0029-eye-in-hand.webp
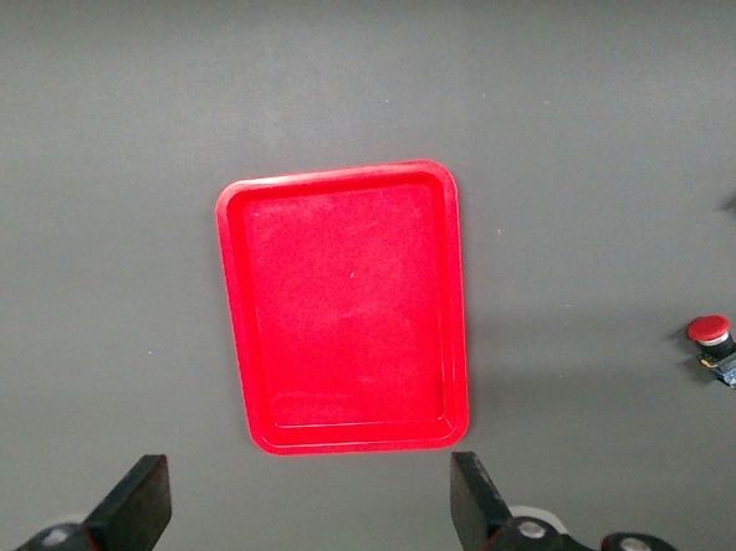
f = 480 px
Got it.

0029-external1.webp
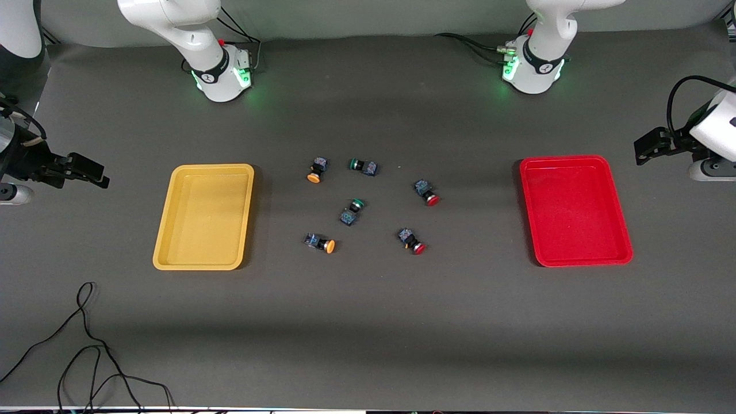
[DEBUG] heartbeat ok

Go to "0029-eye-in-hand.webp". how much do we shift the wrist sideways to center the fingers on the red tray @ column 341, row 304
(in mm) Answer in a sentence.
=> The left/right displacement of the red tray @ column 341, row 304 relative to the tool tip is 9 millimetres to the right.
